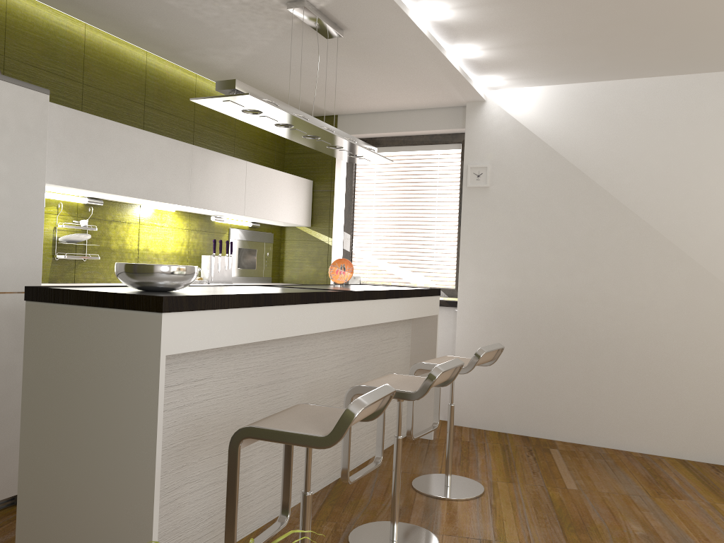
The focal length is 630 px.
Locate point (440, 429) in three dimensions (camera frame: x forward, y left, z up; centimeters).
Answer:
(502, -63, -126)

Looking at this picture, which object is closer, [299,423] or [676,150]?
[299,423]

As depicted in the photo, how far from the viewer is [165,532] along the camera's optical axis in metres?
2.40

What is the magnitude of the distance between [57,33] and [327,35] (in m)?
1.60

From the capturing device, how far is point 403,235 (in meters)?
5.73

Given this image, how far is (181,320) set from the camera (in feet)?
6.97

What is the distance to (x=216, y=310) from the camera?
2296 mm

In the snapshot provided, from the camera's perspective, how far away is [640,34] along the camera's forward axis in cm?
380

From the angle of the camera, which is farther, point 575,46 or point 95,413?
point 575,46

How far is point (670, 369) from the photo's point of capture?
14.8ft

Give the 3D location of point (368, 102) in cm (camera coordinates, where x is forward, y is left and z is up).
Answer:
(530, -6, 143)

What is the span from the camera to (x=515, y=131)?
5.00 meters

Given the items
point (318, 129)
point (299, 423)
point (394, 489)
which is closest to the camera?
point (299, 423)

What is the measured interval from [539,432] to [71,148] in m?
3.83

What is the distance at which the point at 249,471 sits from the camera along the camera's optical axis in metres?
2.89

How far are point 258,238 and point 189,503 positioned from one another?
3390 millimetres

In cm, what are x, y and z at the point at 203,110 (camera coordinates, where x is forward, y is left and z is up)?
(494, 125, 127)

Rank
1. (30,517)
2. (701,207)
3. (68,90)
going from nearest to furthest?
(30,517) → (68,90) → (701,207)

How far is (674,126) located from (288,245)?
3403 millimetres

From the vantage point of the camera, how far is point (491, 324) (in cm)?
506

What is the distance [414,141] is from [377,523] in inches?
140

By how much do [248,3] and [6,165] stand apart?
1495 millimetres

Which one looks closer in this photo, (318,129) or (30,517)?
(30,517)
